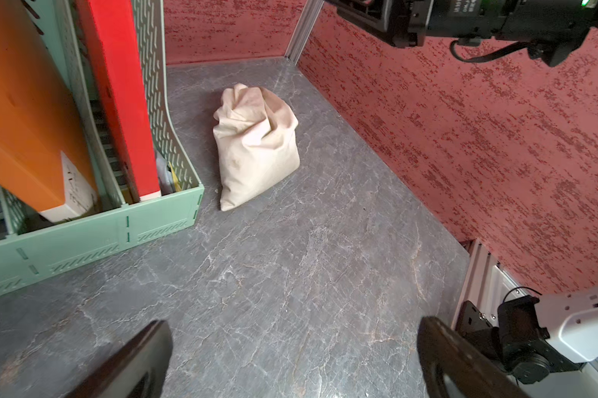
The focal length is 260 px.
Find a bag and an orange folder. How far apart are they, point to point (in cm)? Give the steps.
Bag: pixel (257, 121), depth ≈ 40.0 cm
Orange folder: pixel (4, 116), depth ≈ 17.7 cm
Gap in the image plane ≈ 15.0 cm
Depth gap = 40.0 - 17.7 = 22.3 cm
Straight-line distance = sqrt(gap in the image plane^2 + depth gap^2) = sqrt(15.0^2 + 22.3^2) = 26.9 cm
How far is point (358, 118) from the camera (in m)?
0.779
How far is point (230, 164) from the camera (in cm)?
38.3
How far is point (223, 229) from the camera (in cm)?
39.0
